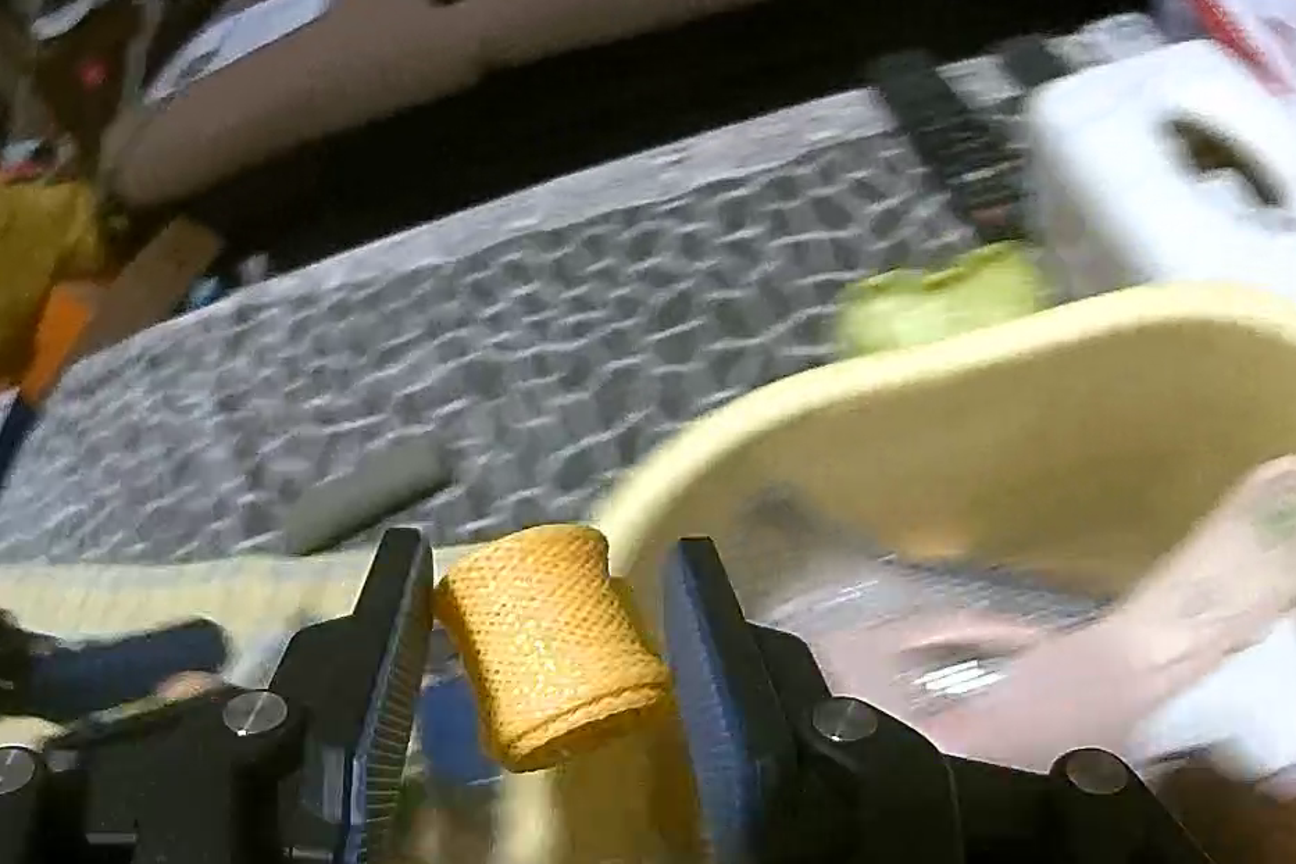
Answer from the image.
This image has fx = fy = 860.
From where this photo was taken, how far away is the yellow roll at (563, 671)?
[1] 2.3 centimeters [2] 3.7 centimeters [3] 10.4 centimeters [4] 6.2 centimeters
[3]
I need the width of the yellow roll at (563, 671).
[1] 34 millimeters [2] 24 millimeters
[2]
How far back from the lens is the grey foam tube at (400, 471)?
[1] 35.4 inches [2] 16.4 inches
[2]
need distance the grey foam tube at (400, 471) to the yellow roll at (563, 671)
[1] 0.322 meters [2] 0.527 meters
[1]
